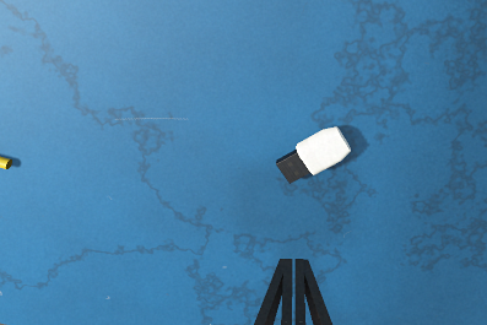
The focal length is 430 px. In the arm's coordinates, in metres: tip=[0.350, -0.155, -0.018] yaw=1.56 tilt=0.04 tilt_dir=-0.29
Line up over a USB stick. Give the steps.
USB stick: at (314, 155)
Spot straight below the gripper: (296, 154)
Error right in the image ≈ 0.008 m
Error up in the image ≈ 0.001 m
Image right, in the arm's axes = (cos(yaw), sin(yaw)) = (cos(1.56), sin(1.56)) = (0.011, 1.000)
Image up, in the arm's axes = (-sin(yaw), cos(yaw)) = (-1.000, 0.011)
Move = error right × image right + error up × image up = 0.008 × (0.011, 1.000) + 0.001 × (-1.000, 0.011) = (-0.001, 0.008) m
New position = tip + move = (0.350, -0.155) + (-0.001, 0.008) = (0.349, -0.147) m
Length of the move = √((-0.001)² + 0.008²) = 0.008 m
Already lined up (within 0.02 m)? 0.008 < 0.02, so yes
